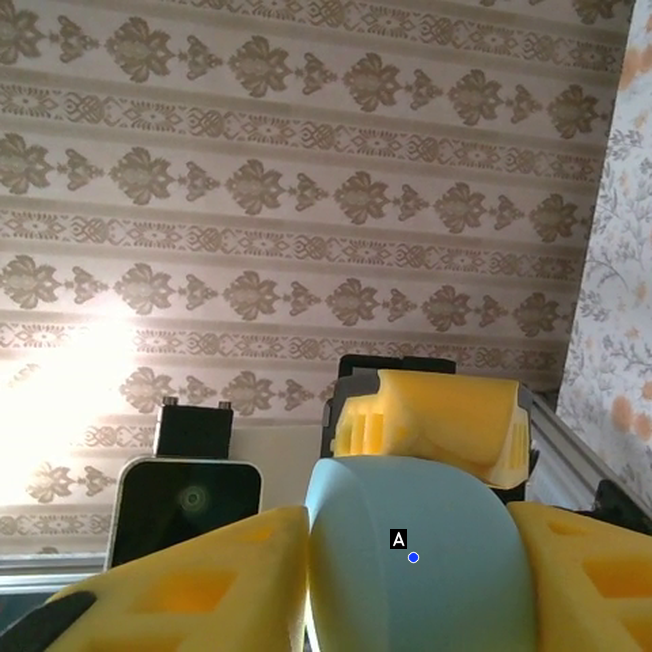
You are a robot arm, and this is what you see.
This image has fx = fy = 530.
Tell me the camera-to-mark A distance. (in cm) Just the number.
7.1
